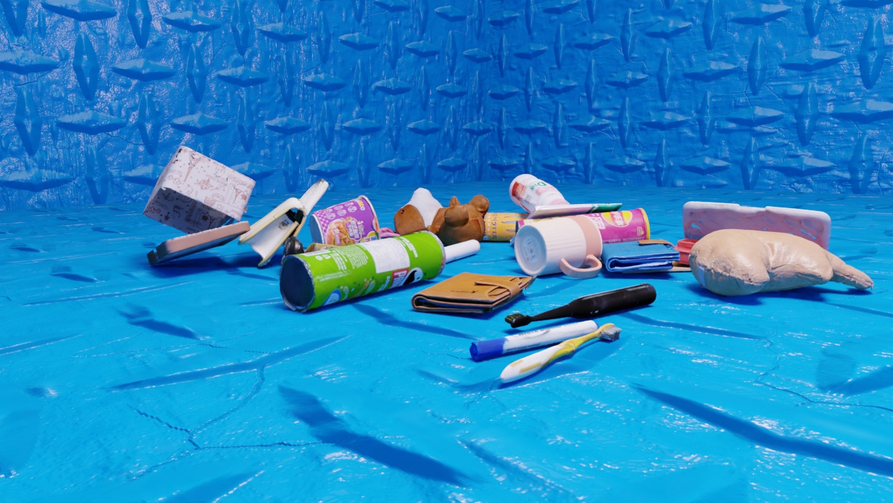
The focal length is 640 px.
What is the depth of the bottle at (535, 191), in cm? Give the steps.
Opposite edges: (521, 174), (563, 204)
Real span ~ 10.1 cm
Apparent span = sqrt((563 - 521)**2 + (204 - 174)**2) = 52 px
Distance from the camera = focal length * real span / apparent span = 640 * 10.1 / 52 = 124.3 cm
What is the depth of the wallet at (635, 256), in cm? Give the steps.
Opposite edges: (601, 258), (679, 254)
Real span ~ 11.7 cm
Apparent span = sqrt((679 - 601)**2 + (258 - 254)**2) = 78 px
Distance from the camera = focal length * real span / apparent span = 640 * 11.7 / 78 = 96.0 cm
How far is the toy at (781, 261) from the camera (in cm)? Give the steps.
Opposite edges: (692, 273), (866, 274)
Real span ~ 22.4 cm
Apparent span = sqrt((866 - 692)**2 + (274 - 273)**2) = 174 px
Distance from the camera = focal length * real span / apparent span = 640 * 22.4 / 174 = 82.4 cm
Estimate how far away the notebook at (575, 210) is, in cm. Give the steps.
Opposite edges: (517, 221), (620, 203)
Real span ~ 18.8 cm
Apparent span = sqrt((620 - 517)**2 + (221 - 203)**2) = 105 px
Distance from the camera = focal length * real span / apparent span = 640 * 18.8 / 105 = 114.6 cm
